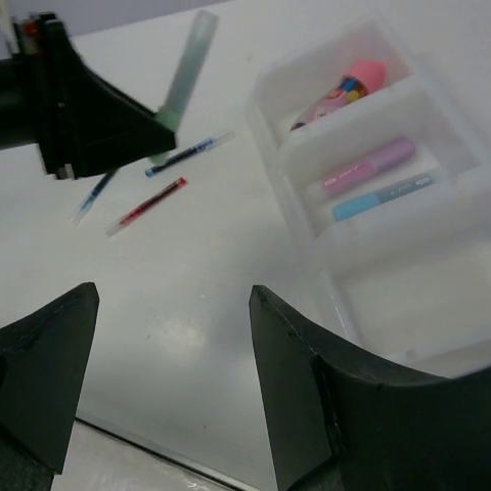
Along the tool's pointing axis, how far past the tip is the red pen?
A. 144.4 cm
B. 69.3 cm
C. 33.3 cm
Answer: C
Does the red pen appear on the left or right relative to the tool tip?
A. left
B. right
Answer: A
